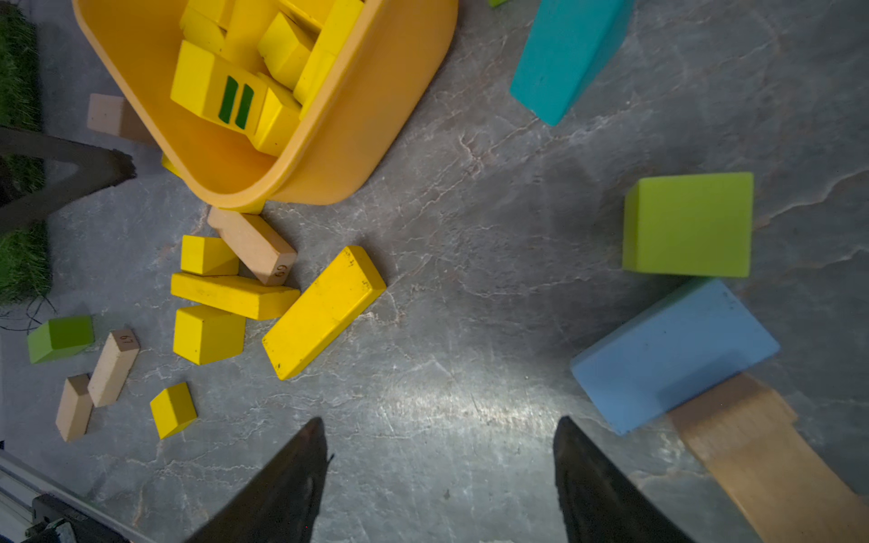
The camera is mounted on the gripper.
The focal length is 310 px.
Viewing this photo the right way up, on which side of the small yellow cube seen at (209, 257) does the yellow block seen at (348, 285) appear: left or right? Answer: Right
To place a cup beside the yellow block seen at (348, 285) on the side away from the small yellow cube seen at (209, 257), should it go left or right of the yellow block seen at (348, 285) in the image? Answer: Right
